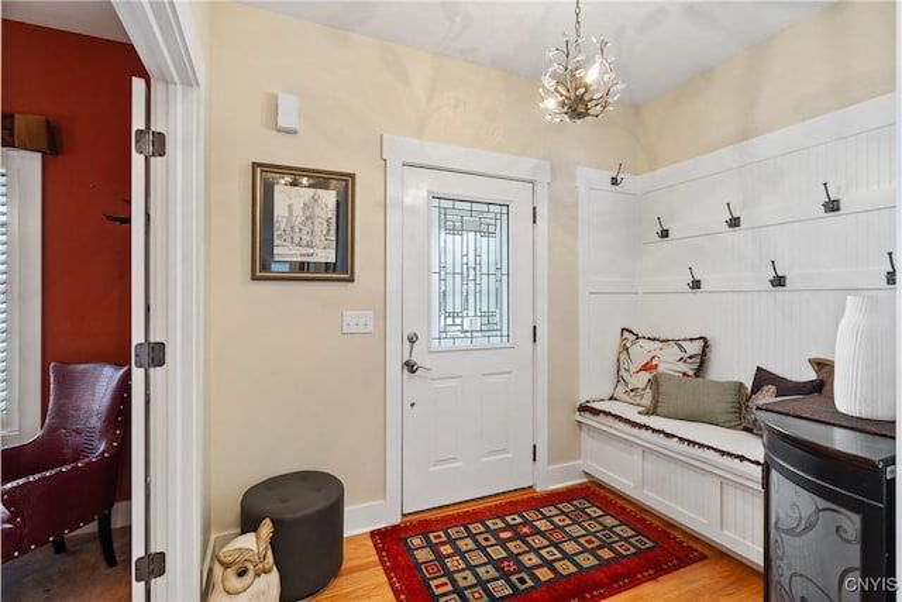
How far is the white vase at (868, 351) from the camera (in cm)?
125.1
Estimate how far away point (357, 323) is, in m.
2.471
